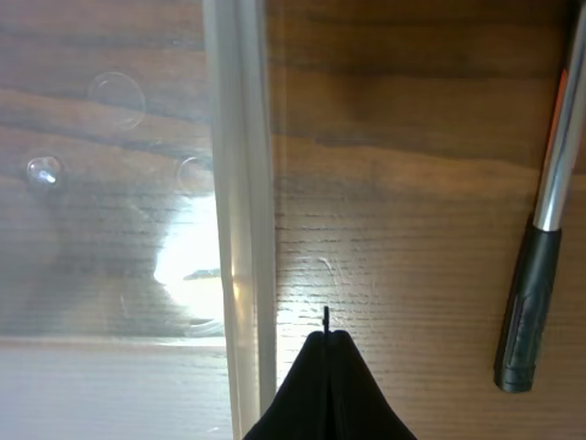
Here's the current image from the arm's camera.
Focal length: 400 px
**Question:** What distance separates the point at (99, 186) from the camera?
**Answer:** 165 millimetres.

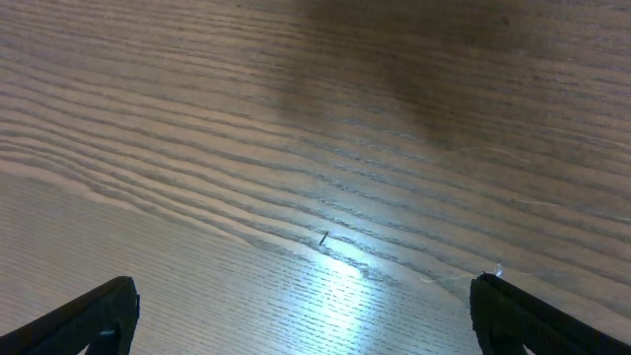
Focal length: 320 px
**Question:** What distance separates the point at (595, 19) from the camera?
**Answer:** 155 millimetres.

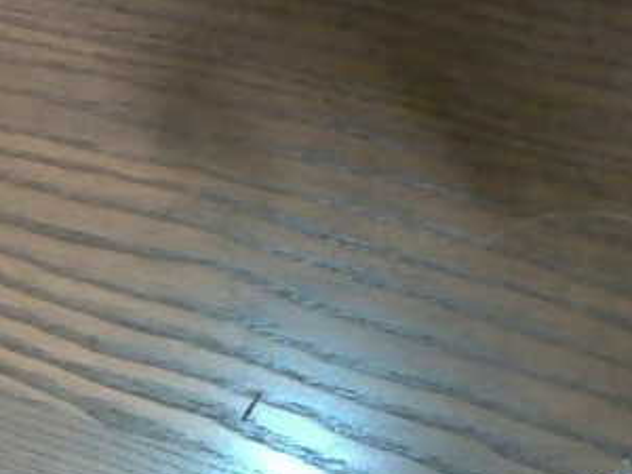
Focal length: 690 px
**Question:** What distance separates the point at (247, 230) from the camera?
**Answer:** 194 millimetres.

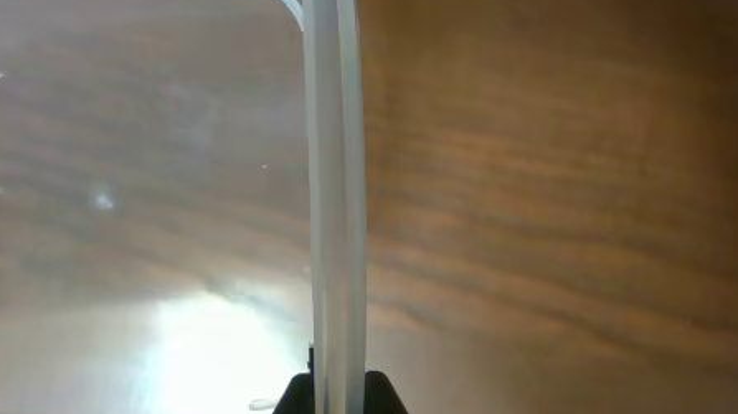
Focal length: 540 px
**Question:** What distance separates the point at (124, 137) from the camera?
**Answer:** 219 millimetres.

